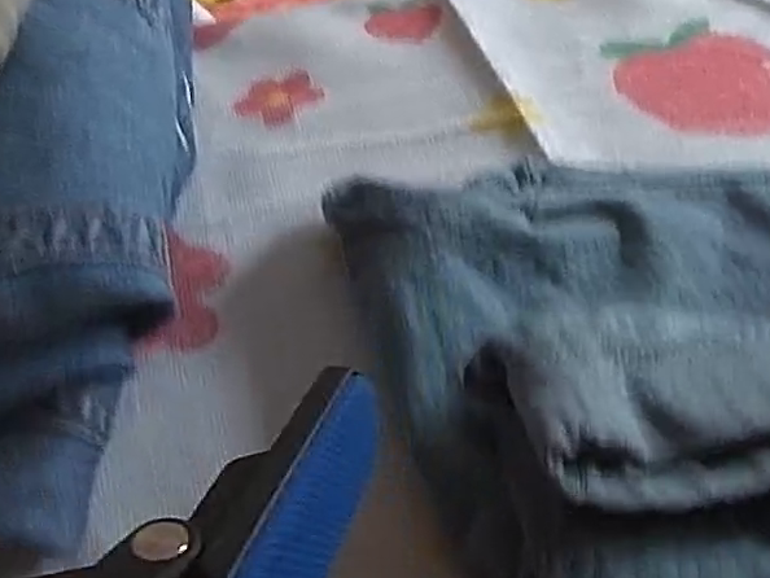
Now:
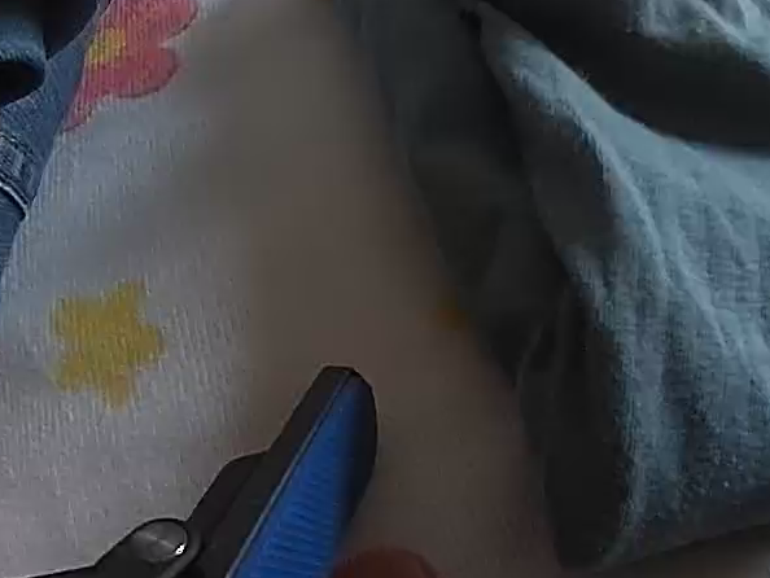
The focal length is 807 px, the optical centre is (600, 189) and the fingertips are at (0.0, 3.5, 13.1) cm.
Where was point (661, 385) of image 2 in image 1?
out of view
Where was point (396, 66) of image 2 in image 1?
[396, 356]
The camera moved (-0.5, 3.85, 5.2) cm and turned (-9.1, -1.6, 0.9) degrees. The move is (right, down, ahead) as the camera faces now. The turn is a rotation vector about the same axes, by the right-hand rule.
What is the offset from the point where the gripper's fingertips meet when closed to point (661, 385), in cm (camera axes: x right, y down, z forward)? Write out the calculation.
Match in image 1: out of view, so can't triangulate
Estimated depth ≈ 10.6 cm
Right of the camera = (x - centre x) · depth / focal length = (661 - 600) · 10.6 / 807 = 0.8 cm
Down from the camera = (y - centre y) · depth / focal length = (385 - 189) · 10.6 / 807 = 2.6 cm
From the fingertips = (right, down, depth) - fingertips = (0.8, 2.6, 10.6) - (0.0, 3.5, 13.1) = (0.8, -0.9, -2.5) cm
Between the fingers? maybe
